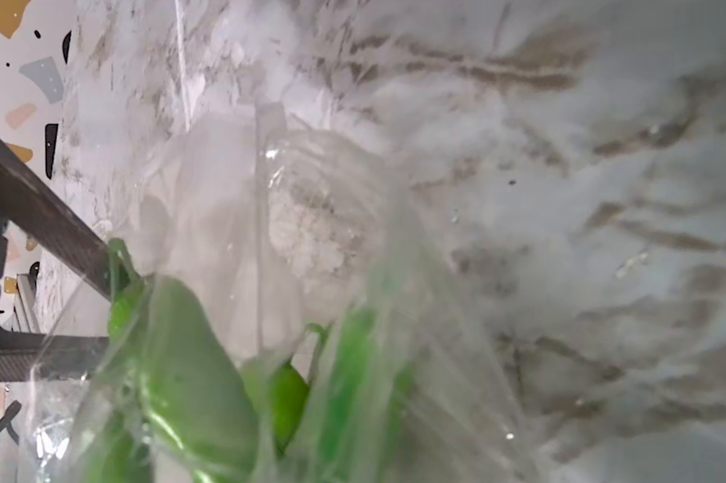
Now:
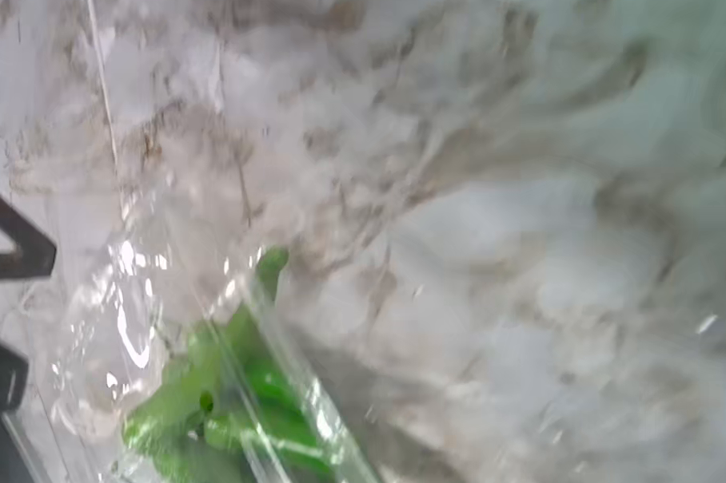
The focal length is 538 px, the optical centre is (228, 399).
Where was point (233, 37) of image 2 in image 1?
[351, 91]
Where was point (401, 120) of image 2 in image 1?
[649, 256]
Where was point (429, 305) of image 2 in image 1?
out of view
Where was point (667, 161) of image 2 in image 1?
out of view
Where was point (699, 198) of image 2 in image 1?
out of view
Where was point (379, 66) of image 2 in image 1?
[605, 153]
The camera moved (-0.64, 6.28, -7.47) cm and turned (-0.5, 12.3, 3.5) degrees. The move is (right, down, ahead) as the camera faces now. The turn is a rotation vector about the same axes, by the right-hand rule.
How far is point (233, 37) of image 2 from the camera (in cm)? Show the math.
Match in image 1: (351, 91)
Lens distortion: small, but non-square pixels can throw off triangulation
Depth by eye ≈ 25.0 cm
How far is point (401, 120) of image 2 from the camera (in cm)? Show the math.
Match in image 1: (649, 256)
Lens distortion: small, but non-square pixels can throw off triangulation
Depth by eye ≈ 19.5 cm
